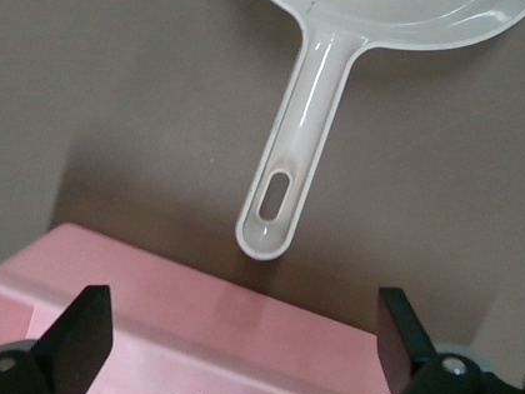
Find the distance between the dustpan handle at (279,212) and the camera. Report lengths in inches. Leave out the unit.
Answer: 10.6
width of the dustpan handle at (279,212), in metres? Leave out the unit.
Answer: 0.029
